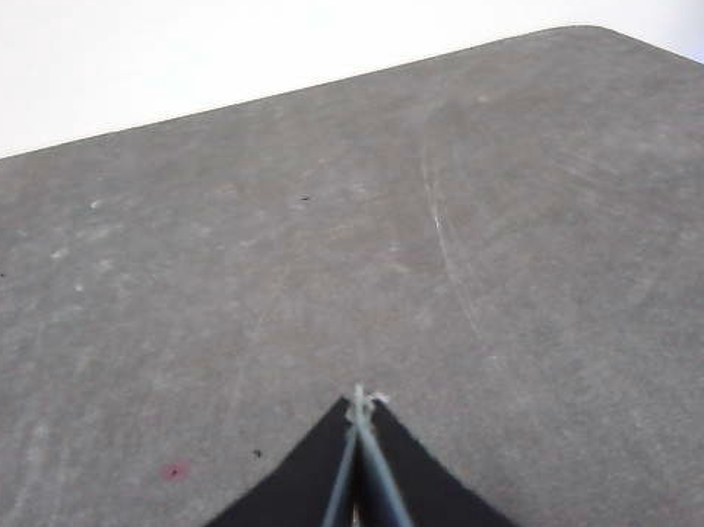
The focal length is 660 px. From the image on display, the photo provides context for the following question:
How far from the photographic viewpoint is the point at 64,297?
17.05 inches

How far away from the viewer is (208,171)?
1.907 feet

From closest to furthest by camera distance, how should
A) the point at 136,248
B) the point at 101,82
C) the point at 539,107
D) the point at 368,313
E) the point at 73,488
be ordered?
the point at 73,488 < the point at 368,313 < the point at 136,248 < the point at 539,107 < the point at 101,82

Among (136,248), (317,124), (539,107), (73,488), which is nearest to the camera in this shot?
(73,488)

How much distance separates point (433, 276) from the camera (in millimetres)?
381

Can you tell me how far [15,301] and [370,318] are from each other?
24.5cm

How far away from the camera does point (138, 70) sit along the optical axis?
0.685m

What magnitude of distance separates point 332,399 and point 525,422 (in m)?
0.089

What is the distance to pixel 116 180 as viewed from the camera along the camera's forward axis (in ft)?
1.962

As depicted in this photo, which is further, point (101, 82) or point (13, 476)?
point (101, 82)

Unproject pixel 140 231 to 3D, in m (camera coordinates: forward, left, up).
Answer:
(0.498, 0.158, 0.024)

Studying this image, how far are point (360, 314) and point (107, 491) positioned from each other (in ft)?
0.495

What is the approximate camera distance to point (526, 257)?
0.380 m

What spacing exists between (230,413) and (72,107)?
0.501 meters

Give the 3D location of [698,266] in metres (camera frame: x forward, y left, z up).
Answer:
(0.346, -0.183, -0.002)

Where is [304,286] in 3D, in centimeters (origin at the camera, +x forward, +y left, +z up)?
(39.5, 2.8, -1.4)

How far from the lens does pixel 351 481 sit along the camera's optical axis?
0.366ft

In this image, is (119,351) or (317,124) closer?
(119,351)

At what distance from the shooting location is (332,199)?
48.9 centimetres

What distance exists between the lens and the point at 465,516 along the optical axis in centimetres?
8.4

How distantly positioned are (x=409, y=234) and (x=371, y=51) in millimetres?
361

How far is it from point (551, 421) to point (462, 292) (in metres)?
0.104

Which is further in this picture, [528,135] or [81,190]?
[81,190]
